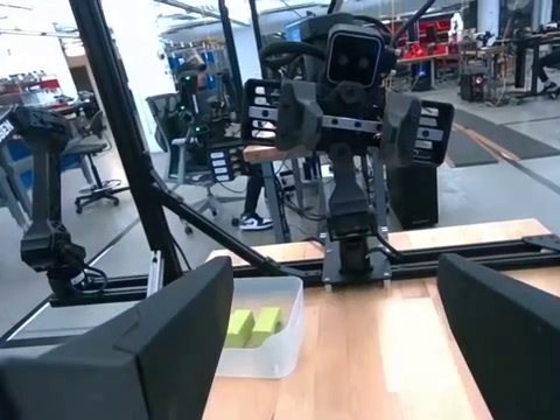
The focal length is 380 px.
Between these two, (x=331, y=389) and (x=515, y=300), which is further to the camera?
(x=331, y=389)

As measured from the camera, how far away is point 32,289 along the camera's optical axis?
9.068ft

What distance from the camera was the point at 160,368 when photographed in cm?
6.4

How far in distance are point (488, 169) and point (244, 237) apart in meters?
2.35

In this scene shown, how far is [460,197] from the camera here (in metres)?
2.87

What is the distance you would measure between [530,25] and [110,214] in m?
6.04

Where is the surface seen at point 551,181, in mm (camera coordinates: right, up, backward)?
(2216, 234, -2879)

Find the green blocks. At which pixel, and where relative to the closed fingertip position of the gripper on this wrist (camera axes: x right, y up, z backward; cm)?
(265, 322), offset (-4.0, -15.7, -47.7)

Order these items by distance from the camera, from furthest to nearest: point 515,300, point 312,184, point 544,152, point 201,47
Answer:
point 201,47 → point 544,152 → point 312,184 → point 515,300

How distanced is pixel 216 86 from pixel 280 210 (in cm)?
98.4

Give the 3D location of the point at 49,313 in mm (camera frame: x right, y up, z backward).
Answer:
(-1444, -649, -2453)

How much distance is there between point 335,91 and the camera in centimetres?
34.7

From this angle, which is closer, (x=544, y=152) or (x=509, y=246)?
(x=509, y=246)

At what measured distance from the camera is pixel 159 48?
16.315 ft

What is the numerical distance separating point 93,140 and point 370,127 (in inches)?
171.78

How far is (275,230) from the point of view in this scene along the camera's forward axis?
6.973 feet

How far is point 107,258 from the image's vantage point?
2.96 metres

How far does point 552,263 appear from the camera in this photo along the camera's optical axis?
618mm
